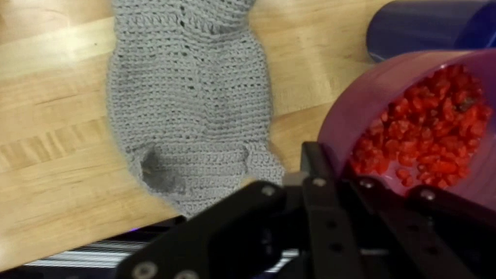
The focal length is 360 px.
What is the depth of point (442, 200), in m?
0.114
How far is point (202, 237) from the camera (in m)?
0.093
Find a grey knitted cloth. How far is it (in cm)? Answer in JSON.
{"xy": [189, 97], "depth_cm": 31.6}
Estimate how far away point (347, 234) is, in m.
0.090
